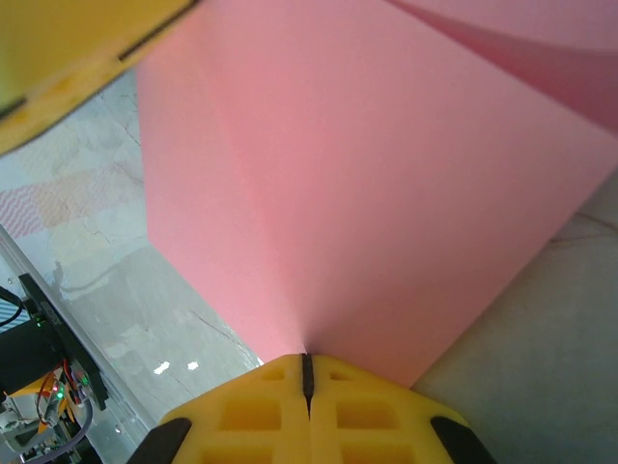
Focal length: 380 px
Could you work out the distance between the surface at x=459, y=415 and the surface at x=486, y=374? In the real scene, the surface at x=459, y=415 and the surface at x=486, y=374 are separated by 0.3 inches, point to point.
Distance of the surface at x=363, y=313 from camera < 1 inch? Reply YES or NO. NO.
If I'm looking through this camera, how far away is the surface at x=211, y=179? The depth of the surface at x=211, y=179 is 3.7 inches.
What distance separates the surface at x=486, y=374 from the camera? From where the picture was taken, the surface at x=486, y=374 is about 2.4 inches away.
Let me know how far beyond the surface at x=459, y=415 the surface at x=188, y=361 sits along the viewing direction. From the viewpoint, the surface at x=188, y=361 is farther than the surface at x=459, y=415 by approximately 3.8 inches.
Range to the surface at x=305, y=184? The photo places the surface at x=305, y=184 at a depth of 2.8 inches.
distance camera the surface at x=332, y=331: From the look of it, the surface at x=332, y=331 is 3.3 inches from the camera.
